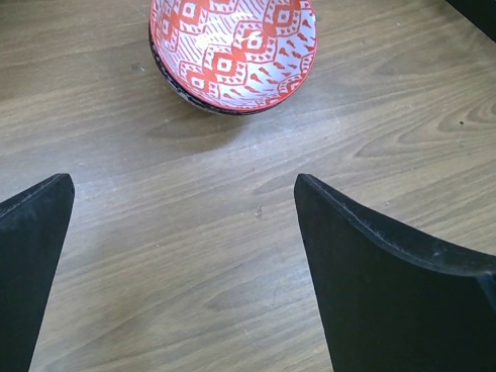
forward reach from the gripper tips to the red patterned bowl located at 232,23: 18 cm
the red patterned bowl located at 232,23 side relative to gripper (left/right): Right
